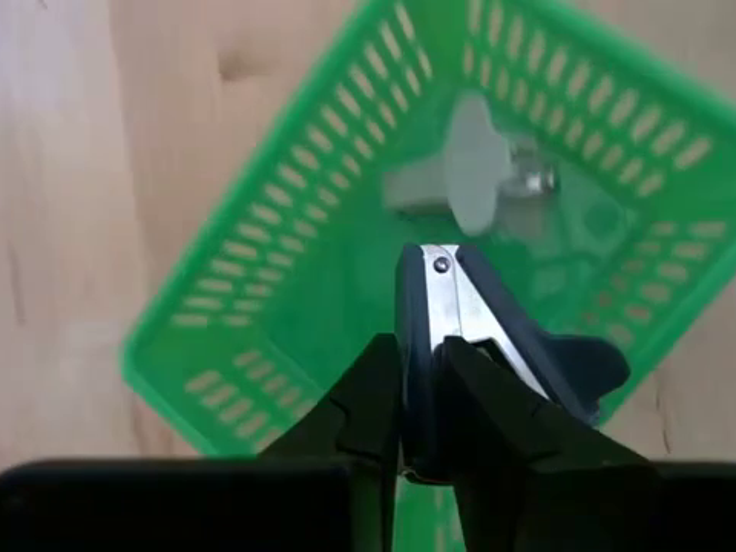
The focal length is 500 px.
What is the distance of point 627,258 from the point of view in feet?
0.529

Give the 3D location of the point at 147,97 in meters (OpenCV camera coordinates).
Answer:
(-0.093, -0.076, 0.211)

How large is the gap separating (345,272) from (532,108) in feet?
0.280

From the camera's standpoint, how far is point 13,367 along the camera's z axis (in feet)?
0.740

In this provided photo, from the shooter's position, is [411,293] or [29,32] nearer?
[411,293]

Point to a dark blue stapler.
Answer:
[479, 345]

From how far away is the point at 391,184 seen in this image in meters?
0.176

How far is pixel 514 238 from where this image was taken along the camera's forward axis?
17.4cm

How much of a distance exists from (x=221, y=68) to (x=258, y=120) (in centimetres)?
2.8

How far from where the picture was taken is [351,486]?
0.037 m

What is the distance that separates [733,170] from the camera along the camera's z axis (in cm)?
12.0

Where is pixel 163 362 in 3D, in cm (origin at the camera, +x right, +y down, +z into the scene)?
(-6.1, 2.6, 14.8)

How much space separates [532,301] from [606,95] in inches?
2.77

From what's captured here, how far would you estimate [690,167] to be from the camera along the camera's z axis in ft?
0.433

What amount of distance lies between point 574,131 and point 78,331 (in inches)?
8.37

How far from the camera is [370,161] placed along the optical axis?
176 millimetres

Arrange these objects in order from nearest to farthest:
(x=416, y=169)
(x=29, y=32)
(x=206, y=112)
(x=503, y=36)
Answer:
1. (x=503, y=36)
2. (x=416, y=169)
3. (x=206, y=112)
4. (x=29, y=32)

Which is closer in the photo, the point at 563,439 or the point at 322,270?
the point at 563,439
